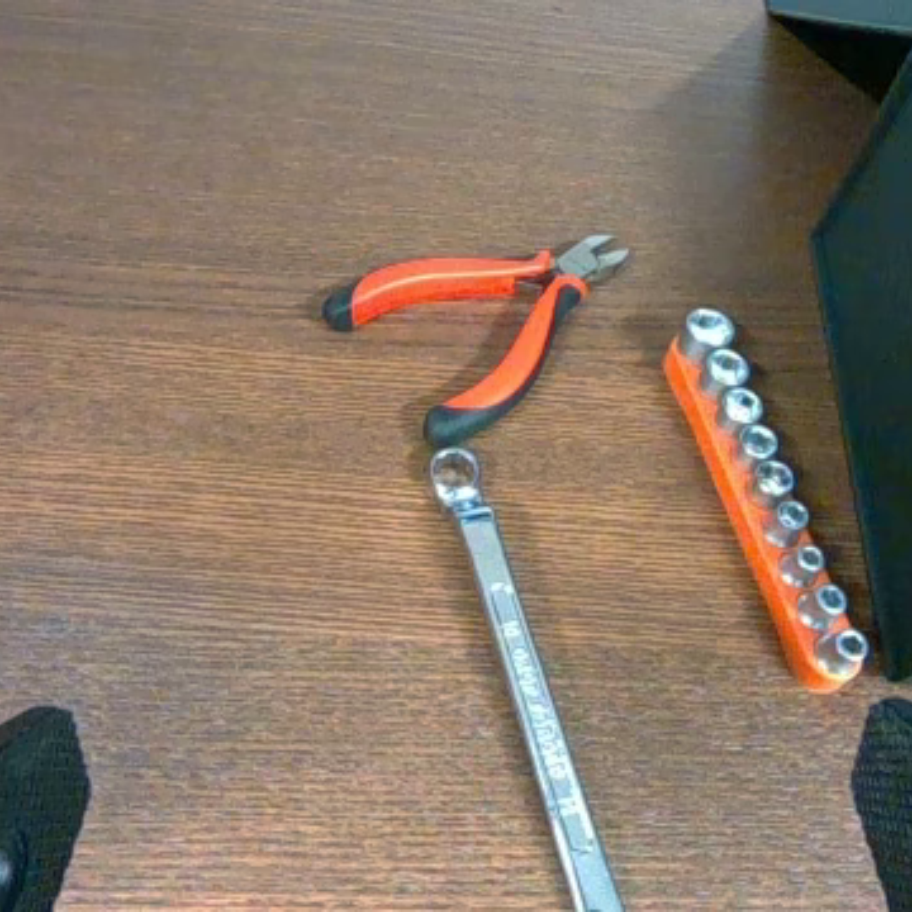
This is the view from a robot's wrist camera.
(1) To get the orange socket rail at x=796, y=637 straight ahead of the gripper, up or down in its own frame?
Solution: Down.
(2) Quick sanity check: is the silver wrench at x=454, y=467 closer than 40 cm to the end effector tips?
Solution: Yes.
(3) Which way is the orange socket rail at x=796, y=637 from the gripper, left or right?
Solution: Right.
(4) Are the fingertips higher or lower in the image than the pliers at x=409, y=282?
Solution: Lower.
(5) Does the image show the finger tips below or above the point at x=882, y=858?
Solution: Above.
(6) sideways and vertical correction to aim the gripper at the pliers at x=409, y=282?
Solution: Left: 2.2 cm, up: 0.3 cm.
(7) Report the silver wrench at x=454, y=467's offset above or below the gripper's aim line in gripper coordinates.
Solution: Down: 4.0 cm.
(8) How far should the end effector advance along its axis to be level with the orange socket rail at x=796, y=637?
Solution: 10.9 cm.
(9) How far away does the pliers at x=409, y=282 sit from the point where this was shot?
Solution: 27.6 cm.
